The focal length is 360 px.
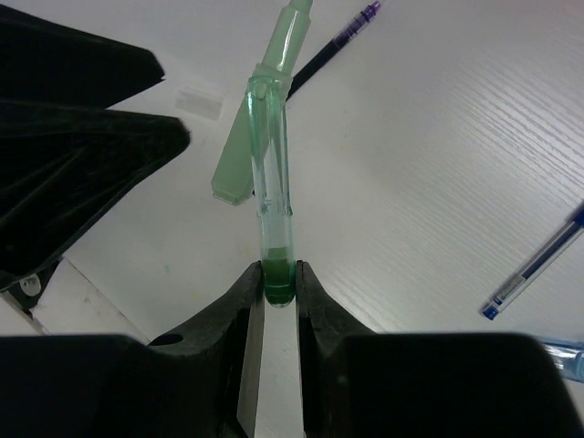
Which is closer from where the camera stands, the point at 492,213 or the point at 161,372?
the point at 161,372

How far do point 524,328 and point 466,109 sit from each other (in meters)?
0.157

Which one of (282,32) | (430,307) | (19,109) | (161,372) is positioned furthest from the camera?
(430,307)

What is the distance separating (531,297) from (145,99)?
13.48 inches

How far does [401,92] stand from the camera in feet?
0.831

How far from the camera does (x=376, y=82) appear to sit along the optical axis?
10.13 inches

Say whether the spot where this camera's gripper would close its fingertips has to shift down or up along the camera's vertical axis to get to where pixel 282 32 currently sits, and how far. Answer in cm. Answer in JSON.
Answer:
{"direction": "up", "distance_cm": 8.6}

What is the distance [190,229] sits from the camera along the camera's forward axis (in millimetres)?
320

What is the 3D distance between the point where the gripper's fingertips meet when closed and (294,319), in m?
0.164

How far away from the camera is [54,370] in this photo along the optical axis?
0.032m

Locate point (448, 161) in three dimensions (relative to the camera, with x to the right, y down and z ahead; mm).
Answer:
(107, -41, 249)

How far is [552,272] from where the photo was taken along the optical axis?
0.779ft

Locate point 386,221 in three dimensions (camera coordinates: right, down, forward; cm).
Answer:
(6.9, 0.0, 26.7)

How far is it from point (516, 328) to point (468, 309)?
0.108 ft

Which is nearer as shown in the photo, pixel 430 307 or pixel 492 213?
pixel 492 213

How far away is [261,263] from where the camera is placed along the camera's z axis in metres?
0.140

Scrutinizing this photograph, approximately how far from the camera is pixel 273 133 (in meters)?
0.120

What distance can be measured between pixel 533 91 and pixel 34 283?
48.0cm

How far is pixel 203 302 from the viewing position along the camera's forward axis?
1.067ft

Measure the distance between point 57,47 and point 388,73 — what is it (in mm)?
200

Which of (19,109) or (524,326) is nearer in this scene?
(19,109)

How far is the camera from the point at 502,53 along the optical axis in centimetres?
23.1

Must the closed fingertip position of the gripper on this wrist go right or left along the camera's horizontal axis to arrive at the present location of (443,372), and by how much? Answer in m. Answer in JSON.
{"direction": "right", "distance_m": 0.018}

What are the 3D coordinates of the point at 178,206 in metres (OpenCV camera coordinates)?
(-0.103, -0.013, 0.321)

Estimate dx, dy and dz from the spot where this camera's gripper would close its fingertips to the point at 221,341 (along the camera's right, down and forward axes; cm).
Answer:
(-0.9, 0.4, -7.9)

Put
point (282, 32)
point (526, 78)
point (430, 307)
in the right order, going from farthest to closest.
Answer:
1. point (430, 307)
2. point (526, 78)
3. point (282, 32)

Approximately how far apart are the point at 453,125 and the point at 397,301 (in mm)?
133
